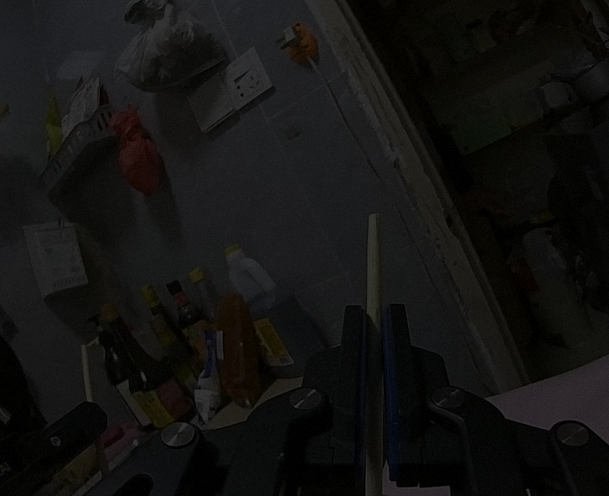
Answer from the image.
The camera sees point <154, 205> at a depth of 85 cm.
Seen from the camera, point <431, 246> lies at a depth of 64 cm.
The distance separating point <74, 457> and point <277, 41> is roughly 66 cm.
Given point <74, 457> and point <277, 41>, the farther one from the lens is point <277, 41>.
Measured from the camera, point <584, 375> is 30 cm away.
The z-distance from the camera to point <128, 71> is 66 cm.
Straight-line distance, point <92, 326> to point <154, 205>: 32 cm.
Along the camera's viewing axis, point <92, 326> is 85 cm out.
